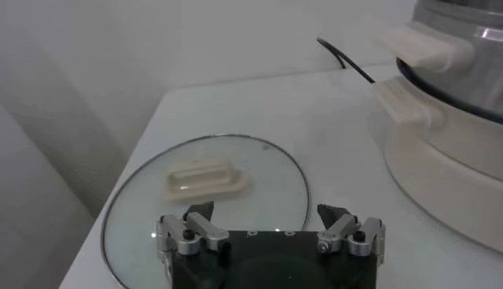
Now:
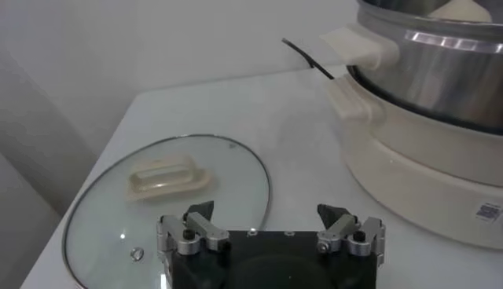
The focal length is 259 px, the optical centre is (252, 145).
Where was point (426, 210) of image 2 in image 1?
[487, 224]
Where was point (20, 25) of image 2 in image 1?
[60, 23]
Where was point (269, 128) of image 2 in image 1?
[304, 130]
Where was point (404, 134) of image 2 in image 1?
[468, 142]
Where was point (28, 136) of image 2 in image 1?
[61, 130]
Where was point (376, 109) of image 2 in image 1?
[437, 114]
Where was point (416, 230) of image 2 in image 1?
[472, 245]
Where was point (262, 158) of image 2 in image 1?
[297, 160]
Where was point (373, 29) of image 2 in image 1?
[440, 28]
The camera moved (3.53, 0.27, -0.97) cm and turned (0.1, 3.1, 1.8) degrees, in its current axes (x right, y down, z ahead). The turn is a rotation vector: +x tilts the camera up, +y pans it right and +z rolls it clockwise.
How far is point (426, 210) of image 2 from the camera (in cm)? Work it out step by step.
Same point in image 1: (487, 224)
Lens distortion: small
Corrected for the turn = (487, 224) rotated by (-0.1, -3.1, -1.8) degrees = (465, 214)
Shift in x = 465 - 426 = 39 px
Pixels from centre = 465 - 252 = 213 px
Depth = (focal length * move right - pixels from centre * move ahead) / shift = (259 * 3.53 - 213 * (-0.97)) / 39 = (914.27 - (-206.61)) / 39 = 1120.88 / 39 = 28.7 cm
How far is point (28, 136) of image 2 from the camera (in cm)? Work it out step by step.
Same point in image 1: (61, 130)
Lens distortion: small
Corrected for the turn = (61, 130) rotated by (-0.1, -3.1, -1.8) degrees = (38, 136)
Shift in x = 38 - 28 = 10 px
Pixels from centre = 38 - 252 = -214 px
Depth = (focal length * move right - pixels from centre * move ahead) / shift = (259 * 3.53 - (-214) * (-0.97)) / 10 = (914.27 - 207.58) / 10 = 706.69 / 10 = 70.7 cm
